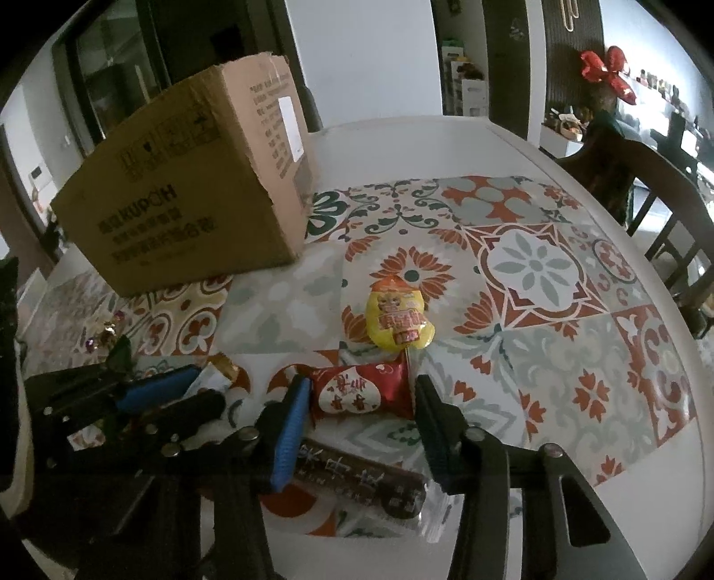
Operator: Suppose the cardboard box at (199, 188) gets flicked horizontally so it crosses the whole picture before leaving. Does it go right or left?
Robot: right
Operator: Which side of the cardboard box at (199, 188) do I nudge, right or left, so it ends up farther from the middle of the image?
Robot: right
